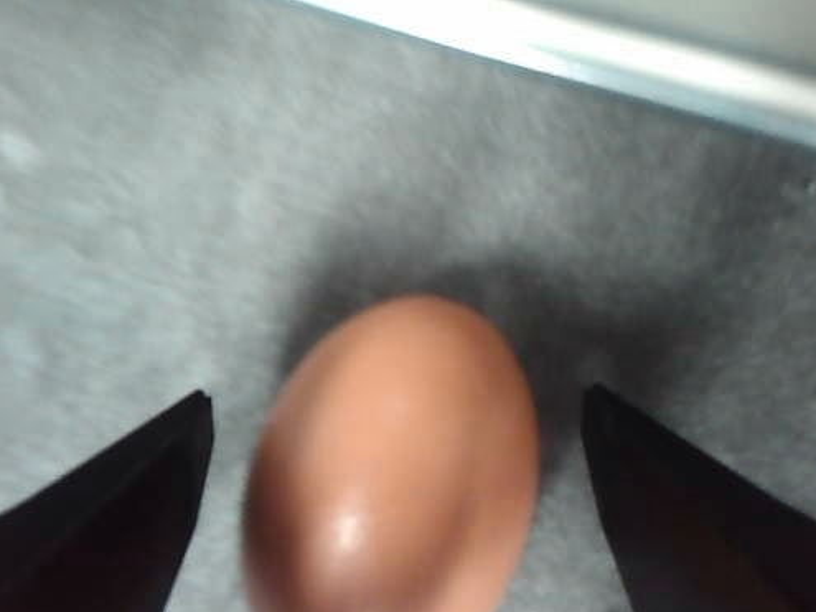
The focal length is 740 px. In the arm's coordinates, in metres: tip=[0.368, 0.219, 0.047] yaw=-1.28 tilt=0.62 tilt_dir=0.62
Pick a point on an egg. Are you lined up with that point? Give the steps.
Egg: pixel (398, 467)
Spot straight below the gripper: (401, 412)
Error right in the picture ~ 0.003 m
Error up in the picture ~ -0.006 m
Picture right, in the arm's axes = (cos(yaw), sin(yaw)) = (cos(-1.28), sin(-1.28)) = (0.287, -0.958)
Picture up, in the arm's axes = (-sin(yaw), cos(yaw)) = (0.958, 0.287)
Move = error right * picture right + error up * picture up = 0.003 * (0.287, -0.958) + (-0.006) * (0.958, 0.287) = (-0.005, -0.005) m
Goal = tip + move = (0.368, 0.219) + (-0.005, -0.005) = (0.363, 0.214) m
Distance to move = sqrt((-0.005)**2 + (-0.005)**2) = 0.007 m
Lined up (within 0.02 m)? 0.007 < 0.02, so yes
